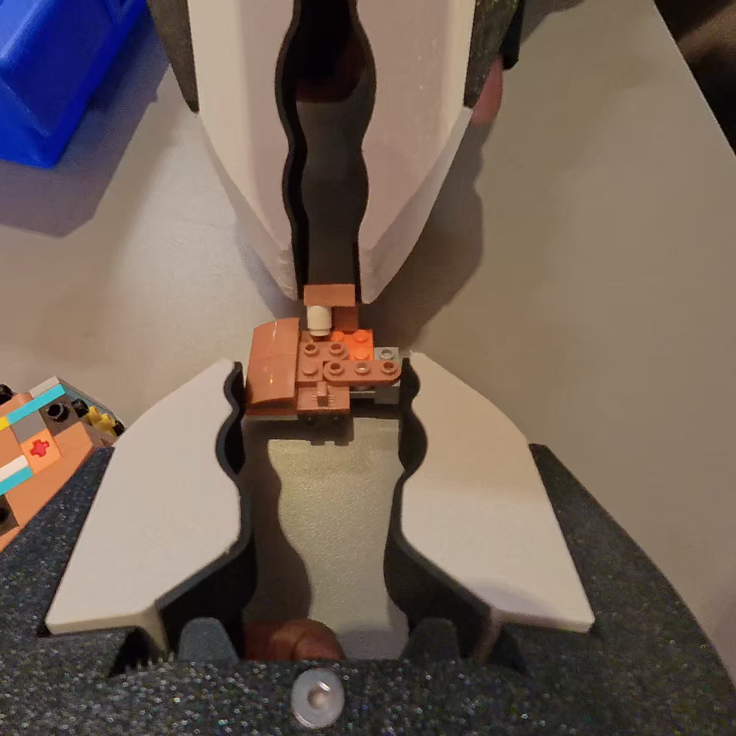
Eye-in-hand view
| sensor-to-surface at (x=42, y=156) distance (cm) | 17.0 |
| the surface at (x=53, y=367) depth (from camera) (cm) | 14.8 |
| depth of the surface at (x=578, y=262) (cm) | 18.5 |
